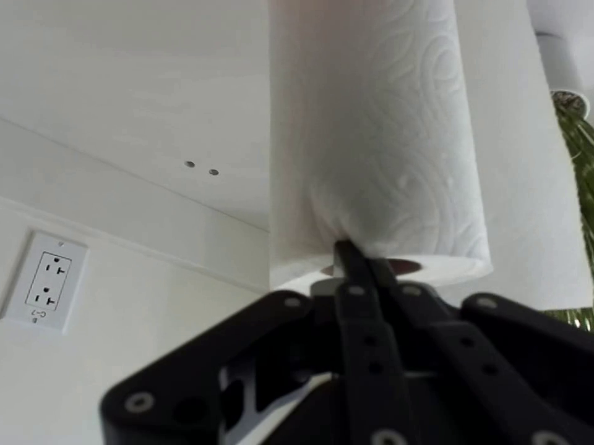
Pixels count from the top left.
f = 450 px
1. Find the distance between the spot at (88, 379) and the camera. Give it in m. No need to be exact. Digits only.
0.53
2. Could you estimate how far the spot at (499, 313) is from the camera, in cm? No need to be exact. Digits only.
12
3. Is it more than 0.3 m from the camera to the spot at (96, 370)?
yes
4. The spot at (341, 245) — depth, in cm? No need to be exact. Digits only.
16
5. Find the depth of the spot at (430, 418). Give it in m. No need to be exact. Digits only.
0.08
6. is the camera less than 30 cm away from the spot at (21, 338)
no
